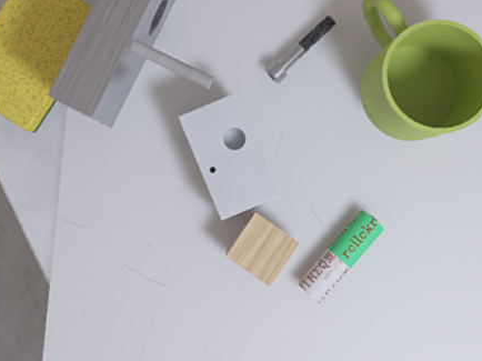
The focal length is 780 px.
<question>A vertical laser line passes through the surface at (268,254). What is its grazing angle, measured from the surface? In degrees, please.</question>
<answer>90°</answer>
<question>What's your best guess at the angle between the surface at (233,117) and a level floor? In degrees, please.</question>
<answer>0°</answer>
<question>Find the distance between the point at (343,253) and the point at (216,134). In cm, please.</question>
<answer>12.3 centimetres</answer>
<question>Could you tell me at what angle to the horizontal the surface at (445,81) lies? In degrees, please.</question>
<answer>0°</answer>
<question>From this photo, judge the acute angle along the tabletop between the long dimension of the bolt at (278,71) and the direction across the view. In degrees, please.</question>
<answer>43°</answer>
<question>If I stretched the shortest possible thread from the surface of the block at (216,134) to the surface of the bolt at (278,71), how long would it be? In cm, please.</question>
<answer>3.0 centimetres</answer>
